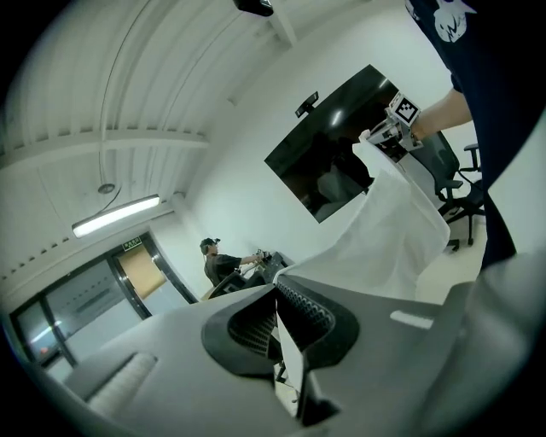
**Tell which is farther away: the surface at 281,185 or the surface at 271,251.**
surface at 271,251

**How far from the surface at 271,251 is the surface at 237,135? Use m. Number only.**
1.69

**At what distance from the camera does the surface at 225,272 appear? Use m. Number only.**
1.40

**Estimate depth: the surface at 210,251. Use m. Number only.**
1.52

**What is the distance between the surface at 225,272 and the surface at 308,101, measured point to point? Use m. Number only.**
1.90

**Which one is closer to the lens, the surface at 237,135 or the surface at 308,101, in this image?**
surface at 308,101

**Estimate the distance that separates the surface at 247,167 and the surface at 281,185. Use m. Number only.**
0.52

